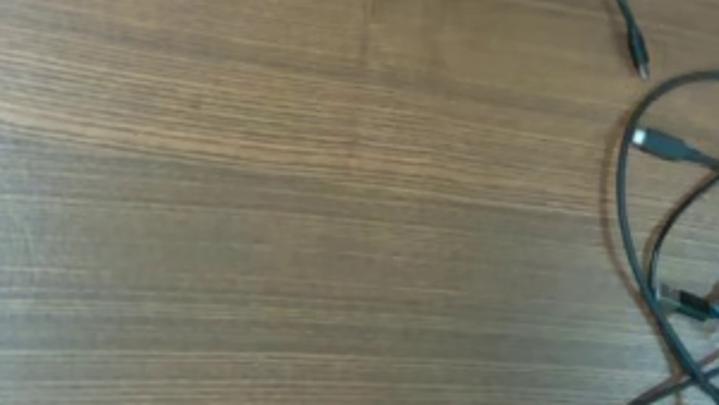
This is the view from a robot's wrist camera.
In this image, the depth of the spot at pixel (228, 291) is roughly 36.0 cm.
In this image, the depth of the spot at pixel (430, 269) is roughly 38.4 cm.
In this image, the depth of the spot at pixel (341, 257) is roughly 37.3 cm.
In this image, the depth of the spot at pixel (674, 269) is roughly 41.7 cm.
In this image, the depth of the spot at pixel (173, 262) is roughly 35.5 cm.
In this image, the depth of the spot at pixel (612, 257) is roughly 40.9 cm.
